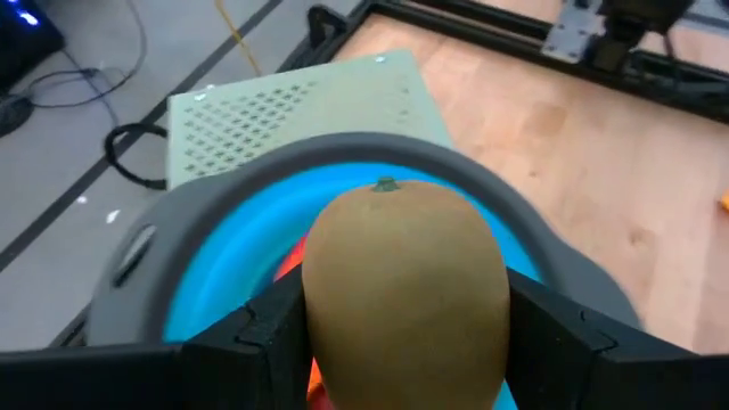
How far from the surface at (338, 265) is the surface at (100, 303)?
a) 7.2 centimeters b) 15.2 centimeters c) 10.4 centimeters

b

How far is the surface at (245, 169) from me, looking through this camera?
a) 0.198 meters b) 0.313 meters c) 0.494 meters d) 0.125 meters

a

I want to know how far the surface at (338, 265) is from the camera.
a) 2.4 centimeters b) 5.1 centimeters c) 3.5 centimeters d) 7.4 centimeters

d

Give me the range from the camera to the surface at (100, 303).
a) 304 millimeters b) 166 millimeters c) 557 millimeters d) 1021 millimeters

b

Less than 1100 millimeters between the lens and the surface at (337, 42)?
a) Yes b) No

a

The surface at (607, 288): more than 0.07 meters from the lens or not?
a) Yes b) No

a

